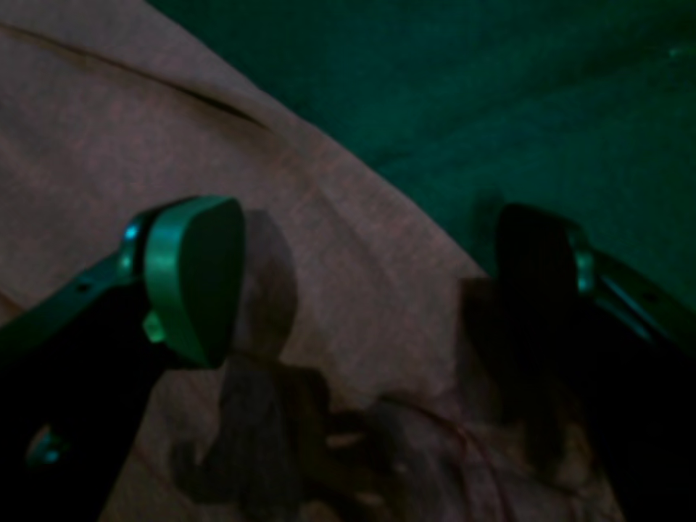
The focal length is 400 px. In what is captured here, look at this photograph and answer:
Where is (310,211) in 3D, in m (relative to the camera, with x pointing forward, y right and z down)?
(0.127, -0.012, -0.016)

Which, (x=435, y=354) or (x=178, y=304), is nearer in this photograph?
(x=178, y=304)

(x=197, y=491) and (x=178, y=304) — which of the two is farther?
(x=197, y=491)

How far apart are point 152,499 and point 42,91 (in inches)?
5.94

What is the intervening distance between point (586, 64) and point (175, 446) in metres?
0.174

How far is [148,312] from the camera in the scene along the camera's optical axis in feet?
0.242

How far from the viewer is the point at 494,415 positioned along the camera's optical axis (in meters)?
0.092

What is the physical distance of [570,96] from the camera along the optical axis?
0.111m

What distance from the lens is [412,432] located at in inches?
3.83

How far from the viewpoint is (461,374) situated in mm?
94

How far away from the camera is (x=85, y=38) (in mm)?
144

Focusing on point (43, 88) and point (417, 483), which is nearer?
point (417, 483)

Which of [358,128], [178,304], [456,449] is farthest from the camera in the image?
[358,128]

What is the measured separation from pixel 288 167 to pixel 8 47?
0.121 meters

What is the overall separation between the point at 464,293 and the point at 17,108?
6.78 inches

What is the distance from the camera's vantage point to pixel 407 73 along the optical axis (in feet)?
0.397

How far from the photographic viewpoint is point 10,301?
0.406 ft

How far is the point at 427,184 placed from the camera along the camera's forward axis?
0.120 m

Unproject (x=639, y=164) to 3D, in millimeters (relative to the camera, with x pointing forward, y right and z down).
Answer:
(108, 82, -27)

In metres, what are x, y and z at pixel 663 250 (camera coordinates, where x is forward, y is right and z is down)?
(0.107, 0.088, -0.003)

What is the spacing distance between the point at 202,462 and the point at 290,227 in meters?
0.083

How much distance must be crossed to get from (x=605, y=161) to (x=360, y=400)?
9.5 cm

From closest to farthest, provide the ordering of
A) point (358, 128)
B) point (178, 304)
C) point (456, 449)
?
point (178, 304) < point (456, 449) < point (358, 128)
